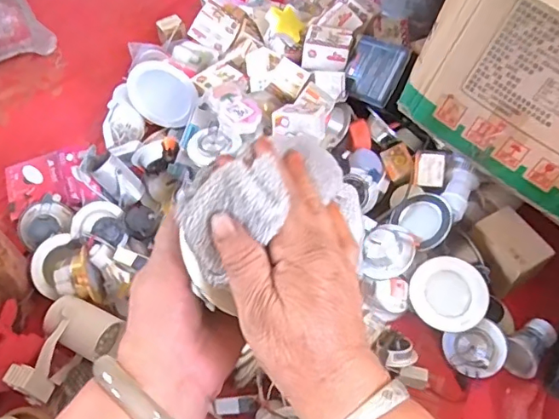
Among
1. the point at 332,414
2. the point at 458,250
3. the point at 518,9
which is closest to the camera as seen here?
the point at 332,414

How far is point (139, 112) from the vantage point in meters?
1.026

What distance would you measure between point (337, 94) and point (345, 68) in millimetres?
68

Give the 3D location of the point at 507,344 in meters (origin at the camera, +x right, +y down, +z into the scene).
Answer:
(0.332, 0.197, 0.778)

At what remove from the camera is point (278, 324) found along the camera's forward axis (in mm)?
251

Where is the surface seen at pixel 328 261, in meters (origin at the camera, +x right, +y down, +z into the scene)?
(0.025, 0.026, 0.269)

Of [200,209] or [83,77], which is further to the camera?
[83,77]

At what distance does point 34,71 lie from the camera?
118.3 centimetres

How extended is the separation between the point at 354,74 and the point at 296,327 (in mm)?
787

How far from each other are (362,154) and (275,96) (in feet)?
0.598

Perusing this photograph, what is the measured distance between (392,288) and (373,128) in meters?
0.303

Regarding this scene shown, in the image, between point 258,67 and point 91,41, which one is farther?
point 91,41

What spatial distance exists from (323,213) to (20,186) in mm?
789

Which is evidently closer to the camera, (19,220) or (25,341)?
(25,341)

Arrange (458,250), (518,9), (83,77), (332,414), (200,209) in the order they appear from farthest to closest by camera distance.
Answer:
(83,77) > (458,250) > (518,9) > (200,209) > (332,414)

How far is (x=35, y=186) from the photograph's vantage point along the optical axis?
3.058 ft

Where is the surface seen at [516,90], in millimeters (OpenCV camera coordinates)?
(324, -162, 731)

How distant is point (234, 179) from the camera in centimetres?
26.2

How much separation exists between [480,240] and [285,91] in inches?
15.93

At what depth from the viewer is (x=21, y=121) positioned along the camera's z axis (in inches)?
43.07

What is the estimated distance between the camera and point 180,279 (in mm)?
299

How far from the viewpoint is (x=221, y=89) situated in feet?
2.946

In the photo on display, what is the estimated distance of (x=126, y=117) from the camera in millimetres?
1035
